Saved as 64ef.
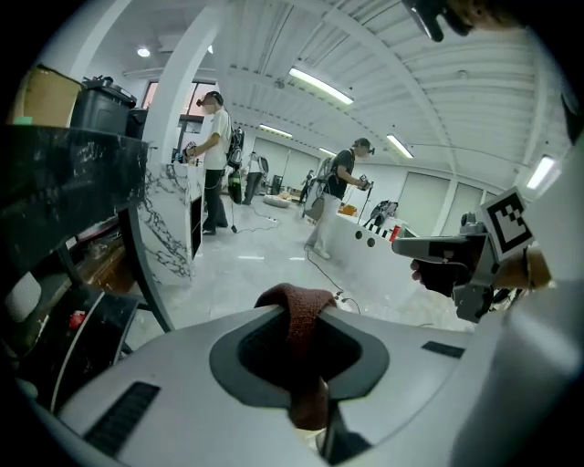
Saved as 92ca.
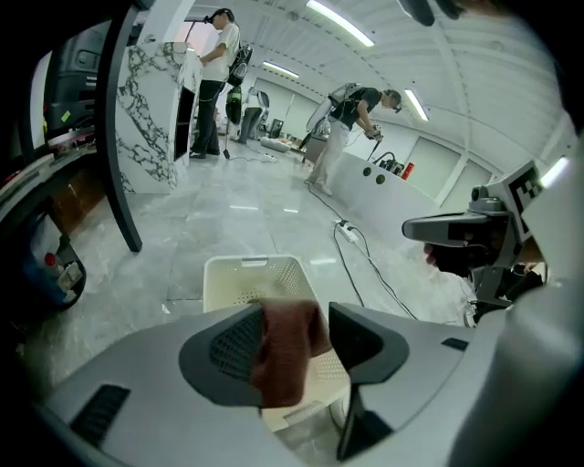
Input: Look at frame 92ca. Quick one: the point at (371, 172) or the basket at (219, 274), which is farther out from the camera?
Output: The point at (371, 172)
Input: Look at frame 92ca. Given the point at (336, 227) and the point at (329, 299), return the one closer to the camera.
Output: The point at (329, 299)
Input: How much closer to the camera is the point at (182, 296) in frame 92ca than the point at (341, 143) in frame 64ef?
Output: 4.11 metres
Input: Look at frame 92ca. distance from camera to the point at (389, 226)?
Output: 1.22 metres
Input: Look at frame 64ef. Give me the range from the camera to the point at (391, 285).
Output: 1.23 metres
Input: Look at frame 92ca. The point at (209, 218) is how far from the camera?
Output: 0.60 metres
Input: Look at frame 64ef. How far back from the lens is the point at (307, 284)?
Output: 1.25 metres
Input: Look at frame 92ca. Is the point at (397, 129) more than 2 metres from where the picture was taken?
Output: Yes
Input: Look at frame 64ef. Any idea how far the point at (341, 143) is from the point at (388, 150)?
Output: 1.69 metres
